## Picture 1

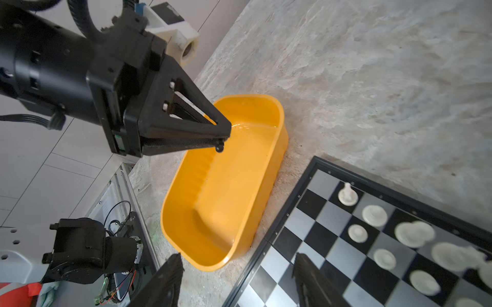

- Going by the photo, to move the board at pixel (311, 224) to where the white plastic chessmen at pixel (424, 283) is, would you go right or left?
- right
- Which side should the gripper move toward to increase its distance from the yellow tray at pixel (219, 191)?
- right
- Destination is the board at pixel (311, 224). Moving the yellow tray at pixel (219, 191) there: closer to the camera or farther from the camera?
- closer
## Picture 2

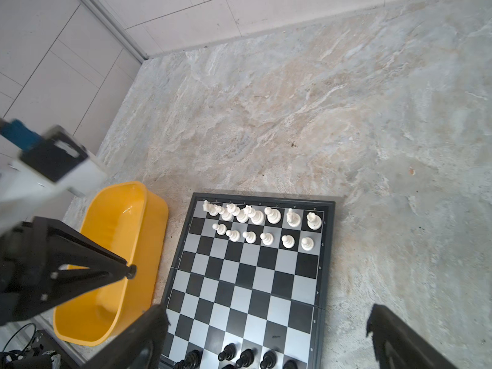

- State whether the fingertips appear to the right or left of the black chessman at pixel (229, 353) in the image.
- right
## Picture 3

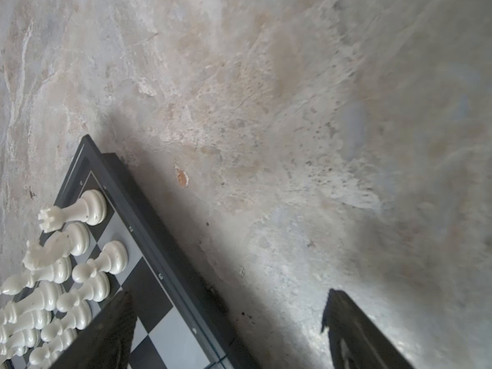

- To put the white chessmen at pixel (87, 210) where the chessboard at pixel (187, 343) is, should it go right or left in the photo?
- right
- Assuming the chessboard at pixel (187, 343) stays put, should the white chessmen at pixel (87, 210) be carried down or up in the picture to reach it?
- down
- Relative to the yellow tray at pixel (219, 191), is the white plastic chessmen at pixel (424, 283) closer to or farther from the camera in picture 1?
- closer
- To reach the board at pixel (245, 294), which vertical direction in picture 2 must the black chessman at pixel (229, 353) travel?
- up
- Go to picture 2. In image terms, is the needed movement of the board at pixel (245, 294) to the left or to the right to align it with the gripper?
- right
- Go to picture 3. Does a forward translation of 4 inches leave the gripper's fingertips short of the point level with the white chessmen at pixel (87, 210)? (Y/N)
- N
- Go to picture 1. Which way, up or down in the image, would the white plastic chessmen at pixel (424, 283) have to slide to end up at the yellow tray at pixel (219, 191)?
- up
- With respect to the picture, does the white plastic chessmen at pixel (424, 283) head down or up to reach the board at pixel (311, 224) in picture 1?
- up
